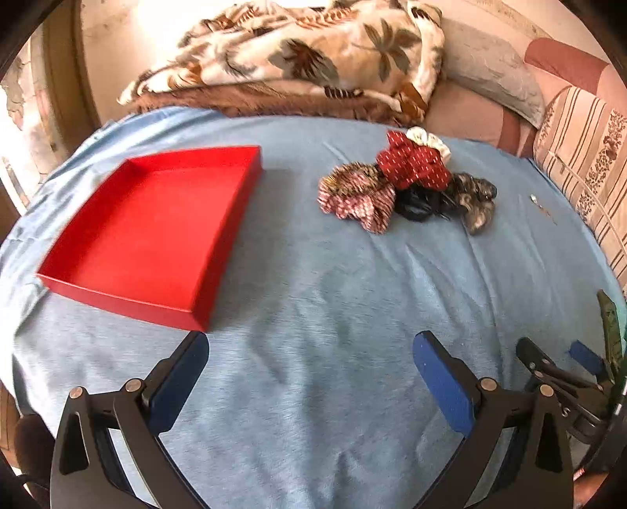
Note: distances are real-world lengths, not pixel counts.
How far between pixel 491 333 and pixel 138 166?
0.494 meters

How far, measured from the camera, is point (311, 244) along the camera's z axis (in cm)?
21.4

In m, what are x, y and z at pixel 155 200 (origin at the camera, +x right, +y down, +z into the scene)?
(-0.194, -0.078, 0.247)

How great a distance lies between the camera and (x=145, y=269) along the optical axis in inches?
7.22

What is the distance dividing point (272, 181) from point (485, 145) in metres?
0.582

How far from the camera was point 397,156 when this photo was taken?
0.704ft

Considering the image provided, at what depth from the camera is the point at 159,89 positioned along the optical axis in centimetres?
42.1

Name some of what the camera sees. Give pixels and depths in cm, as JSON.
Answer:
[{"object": "leopard-print scrunchie", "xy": [350, 176], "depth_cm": 23.1}, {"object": "red-and-white checked fabric scrunchie", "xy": [359, 201], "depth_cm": 21.8}, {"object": "leaf-print blanket", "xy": [306, 58], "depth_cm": 35.5}, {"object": "dark red dotted scrunchie", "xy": [413, 166], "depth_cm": 21.0}]

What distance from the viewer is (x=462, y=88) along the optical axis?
392mm

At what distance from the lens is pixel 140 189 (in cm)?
26.3

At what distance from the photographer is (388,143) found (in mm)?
379

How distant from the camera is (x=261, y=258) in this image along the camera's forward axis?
7.95 inches

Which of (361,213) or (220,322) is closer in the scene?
(220,322)

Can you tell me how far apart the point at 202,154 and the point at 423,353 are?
1.096 ft

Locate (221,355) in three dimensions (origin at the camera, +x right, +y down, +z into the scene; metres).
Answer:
(-0.059, 0.061, 0.143)

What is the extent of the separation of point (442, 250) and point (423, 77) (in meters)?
0.419

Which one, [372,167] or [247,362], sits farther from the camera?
[372,167]

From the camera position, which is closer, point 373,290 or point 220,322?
point 220,322
